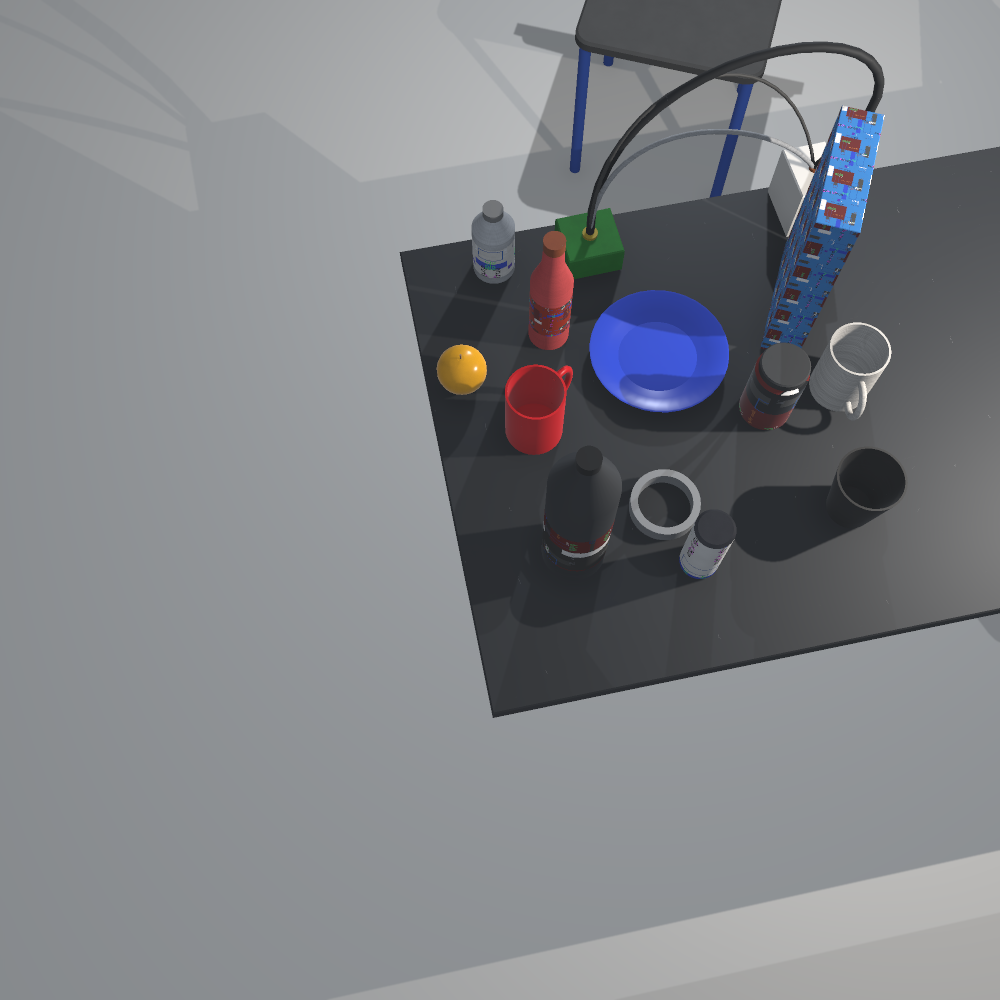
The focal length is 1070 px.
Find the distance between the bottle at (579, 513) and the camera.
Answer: 1.23 metres
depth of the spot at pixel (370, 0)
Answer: 3.08 metres
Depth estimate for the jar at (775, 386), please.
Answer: 1.41 metres
